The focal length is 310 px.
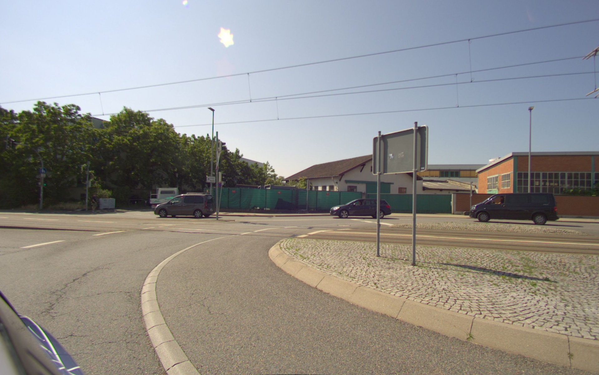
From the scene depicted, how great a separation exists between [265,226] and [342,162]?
35.3m

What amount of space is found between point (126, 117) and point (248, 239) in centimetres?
3346

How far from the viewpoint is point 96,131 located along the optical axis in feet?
114

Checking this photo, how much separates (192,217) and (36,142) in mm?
20382

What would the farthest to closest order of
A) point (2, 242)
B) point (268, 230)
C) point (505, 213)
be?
point (505, 213), point (268, 230), point (2, 242)

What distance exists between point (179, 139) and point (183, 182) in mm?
6117

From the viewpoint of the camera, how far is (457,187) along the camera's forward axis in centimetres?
5635

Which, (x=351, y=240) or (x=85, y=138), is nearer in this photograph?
(x=351, y=240)

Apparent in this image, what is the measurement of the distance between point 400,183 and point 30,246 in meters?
41.5

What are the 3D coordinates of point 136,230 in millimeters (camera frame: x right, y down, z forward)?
(-7351, 1988, 14421)

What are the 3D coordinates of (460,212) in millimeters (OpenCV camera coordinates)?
(15258, 2348, 28673)

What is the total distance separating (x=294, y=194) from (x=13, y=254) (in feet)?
72.0

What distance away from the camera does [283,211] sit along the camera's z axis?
94.3 feet

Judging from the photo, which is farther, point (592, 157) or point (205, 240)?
point (592, 157)

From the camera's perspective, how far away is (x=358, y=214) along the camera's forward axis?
23202mm

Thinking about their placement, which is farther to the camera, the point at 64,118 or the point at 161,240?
the point at 64,118

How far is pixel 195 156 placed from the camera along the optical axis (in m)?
43.0

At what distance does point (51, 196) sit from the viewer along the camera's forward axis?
33163mm

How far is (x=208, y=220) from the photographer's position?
22.6 metres

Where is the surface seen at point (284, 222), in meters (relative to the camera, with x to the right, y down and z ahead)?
(-0.66, 2.35, 21.02)

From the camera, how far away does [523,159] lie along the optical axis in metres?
28.9

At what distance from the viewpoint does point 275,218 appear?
25.6 m

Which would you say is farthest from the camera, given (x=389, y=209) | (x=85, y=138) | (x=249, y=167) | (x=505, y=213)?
(x=249, y=167)
